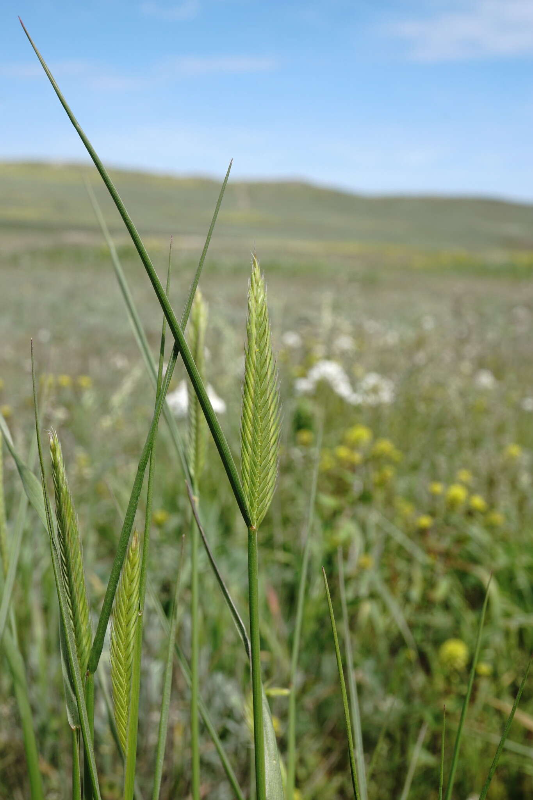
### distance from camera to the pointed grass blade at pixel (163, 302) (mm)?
Estimated at 187 millimeters.

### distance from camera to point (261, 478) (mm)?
Estimated at 197 millimeters.

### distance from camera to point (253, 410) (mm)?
Estimated at 194 millimeters.

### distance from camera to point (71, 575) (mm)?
Estimated at 202 millimeters.

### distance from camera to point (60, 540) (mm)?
Estimated at 199 millimeters.

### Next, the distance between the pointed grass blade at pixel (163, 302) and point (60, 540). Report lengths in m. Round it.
0.07 meters or so.

